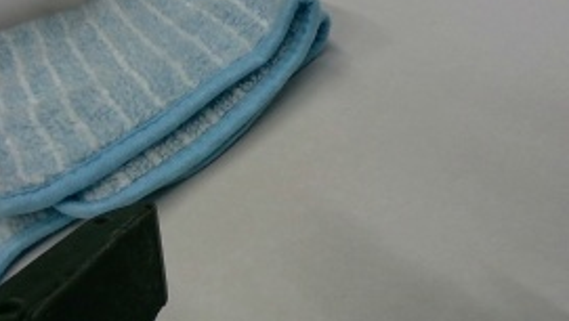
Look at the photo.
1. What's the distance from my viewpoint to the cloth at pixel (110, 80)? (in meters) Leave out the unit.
0.214
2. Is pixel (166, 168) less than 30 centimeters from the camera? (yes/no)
Yes.
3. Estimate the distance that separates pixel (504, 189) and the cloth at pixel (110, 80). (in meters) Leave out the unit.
0.171
